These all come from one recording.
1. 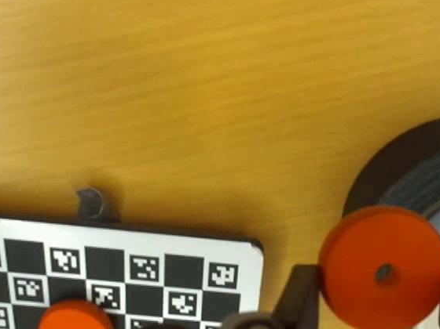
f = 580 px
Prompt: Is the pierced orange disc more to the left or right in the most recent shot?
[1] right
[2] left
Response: [1]

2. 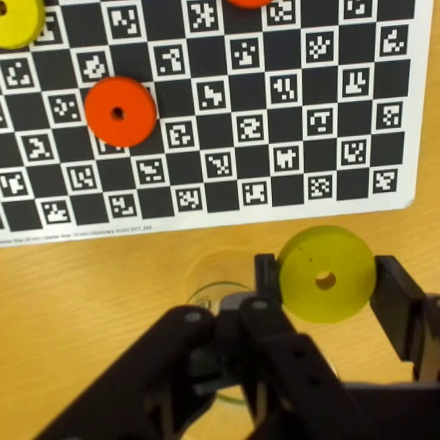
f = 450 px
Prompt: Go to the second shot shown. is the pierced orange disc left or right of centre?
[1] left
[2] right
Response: [1]

